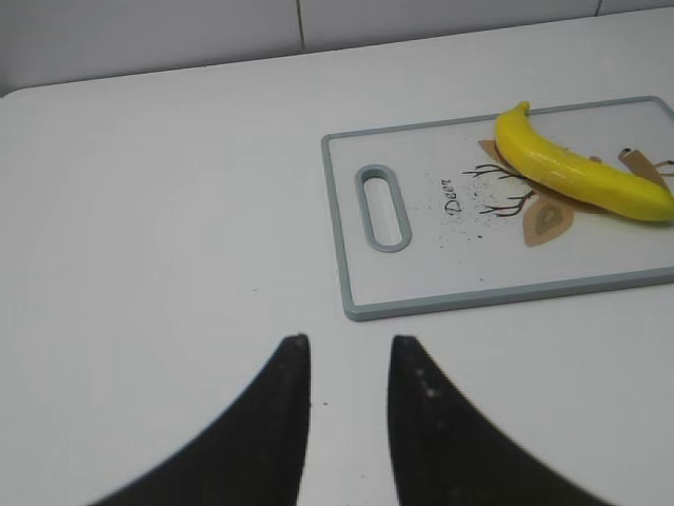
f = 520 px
[request] How much distance separates the camera from pixel (332, 100)?
[reply] 61.0 cm
[request] which is deeper pixel (92, 116) or pixel (2, 292)
[reply] pixel (92, 116)
[request] How far is pixel (135, 333) from pixel (645, 221)?
[reply] 43.8 cm
[request] From the camera, how far is pixel (645, 221)?
[reply] 45.1 cm
